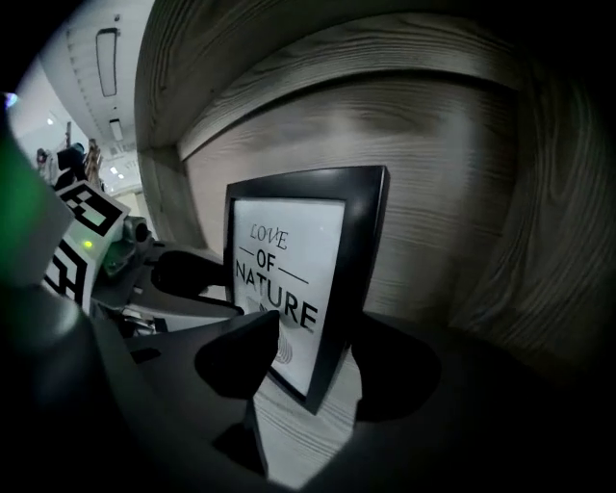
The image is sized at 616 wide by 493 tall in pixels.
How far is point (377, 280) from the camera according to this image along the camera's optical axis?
0.463 feet

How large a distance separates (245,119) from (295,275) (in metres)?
0.205

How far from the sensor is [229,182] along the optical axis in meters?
0.220

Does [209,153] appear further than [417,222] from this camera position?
Yes

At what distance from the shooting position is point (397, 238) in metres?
0.115

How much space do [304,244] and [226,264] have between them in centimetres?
10.1

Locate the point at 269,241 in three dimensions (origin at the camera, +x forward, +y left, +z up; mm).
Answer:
(109, 32, 2)

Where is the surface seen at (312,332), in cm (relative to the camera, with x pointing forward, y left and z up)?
(9.5, -0.2, -6.4)

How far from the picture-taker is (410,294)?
12.4cm

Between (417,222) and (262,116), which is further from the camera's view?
(262,116)

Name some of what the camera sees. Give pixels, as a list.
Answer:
- grey wood shelf (288,433)

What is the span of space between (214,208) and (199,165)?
11.0 cm

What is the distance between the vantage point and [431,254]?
10.2 centimetres

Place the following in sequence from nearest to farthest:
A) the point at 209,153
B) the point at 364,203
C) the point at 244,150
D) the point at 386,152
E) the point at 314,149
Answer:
the point at 364,203 < the point at 386,152 < the point at 314,149 < the point at 244,150 < the point at 209,153

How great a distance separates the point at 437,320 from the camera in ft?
0.369

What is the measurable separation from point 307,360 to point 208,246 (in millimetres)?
453

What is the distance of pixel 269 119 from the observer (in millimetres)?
134

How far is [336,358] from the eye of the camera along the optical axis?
0.277 ft
